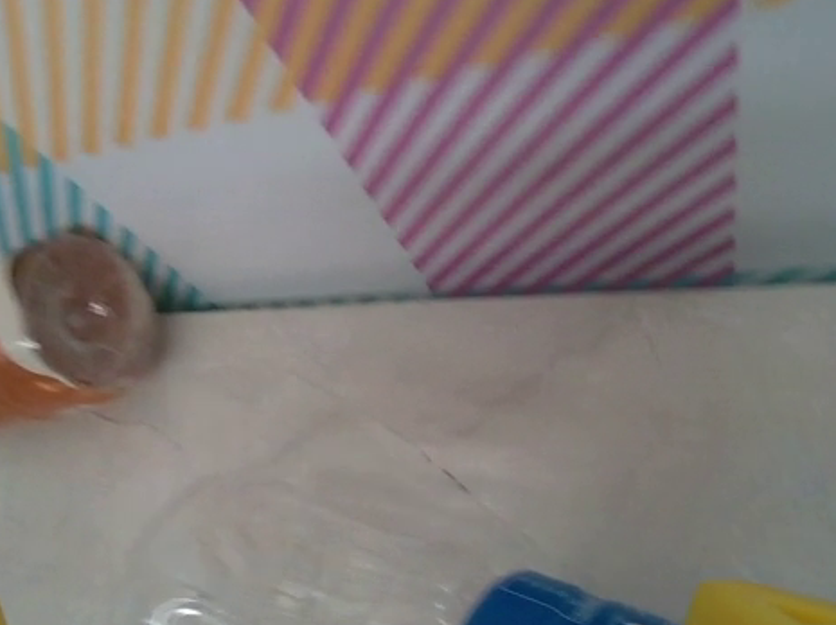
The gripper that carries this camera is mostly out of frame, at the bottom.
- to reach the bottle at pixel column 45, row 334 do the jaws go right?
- no
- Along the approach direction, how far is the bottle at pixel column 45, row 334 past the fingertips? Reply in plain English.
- It's 5.0 inches.
